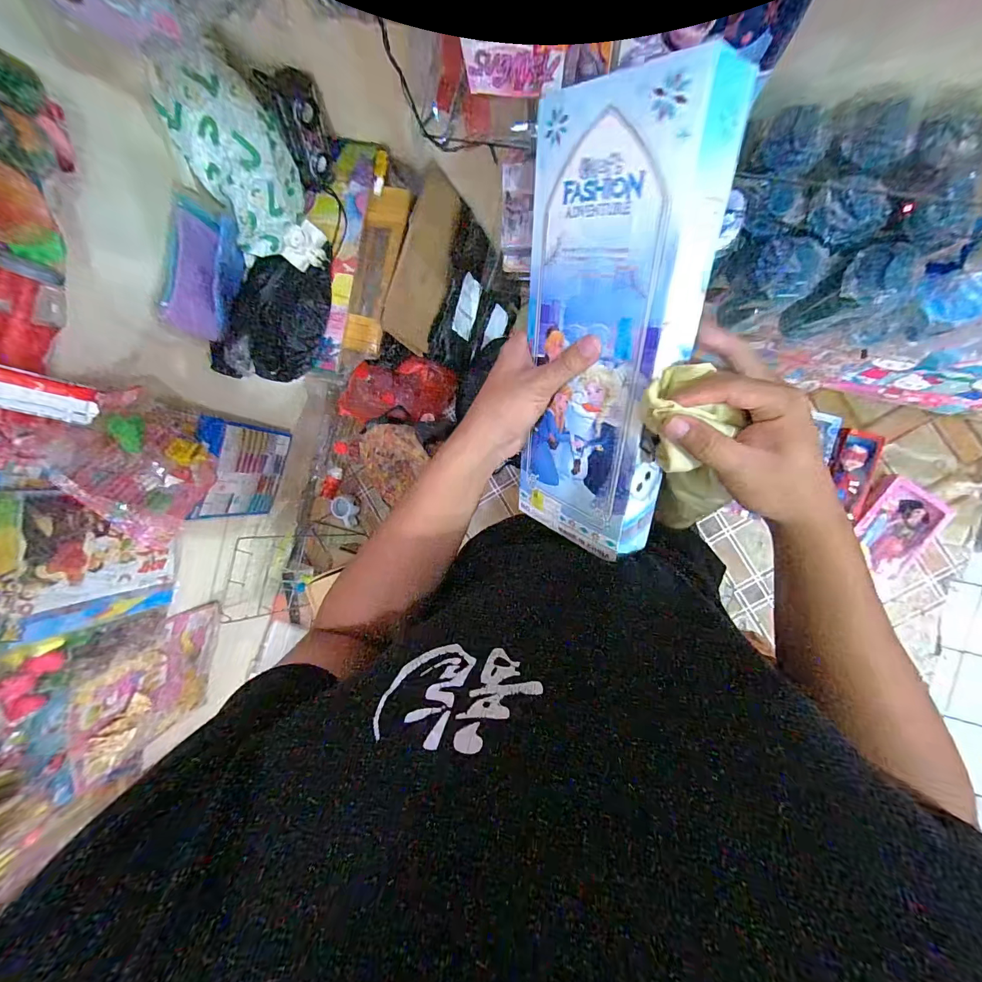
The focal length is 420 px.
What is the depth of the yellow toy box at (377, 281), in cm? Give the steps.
Edge pixels: (393, 186), (355, 354)
True size ≈ 36.9 cm
Size in the image = √((393 − 355)² + (354 − 186)²) = 172 px
Distance = focal length × true size ÷ size in the image = 420 × 36.9 ÷ 172 = 90.1 cm
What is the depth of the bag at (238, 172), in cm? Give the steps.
Edge pixels: (169, 53), (309, 266)
True size ≈ 46.5 cm
Size in the image = √((309 − 169)² + (266 − 53)²) = 255 px
Distance = focal length × true size ÷ size in the image = 420 × 46.5 ÷ 255 = 76.6 cm
